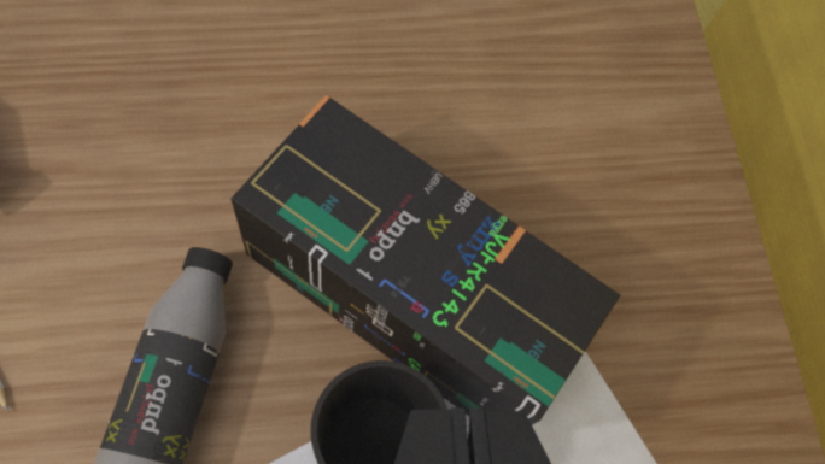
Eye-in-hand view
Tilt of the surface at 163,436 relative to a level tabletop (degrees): 34
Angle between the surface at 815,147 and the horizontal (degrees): 90
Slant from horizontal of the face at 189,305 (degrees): 22
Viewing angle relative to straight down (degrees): 25
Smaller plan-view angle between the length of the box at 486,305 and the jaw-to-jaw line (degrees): 35
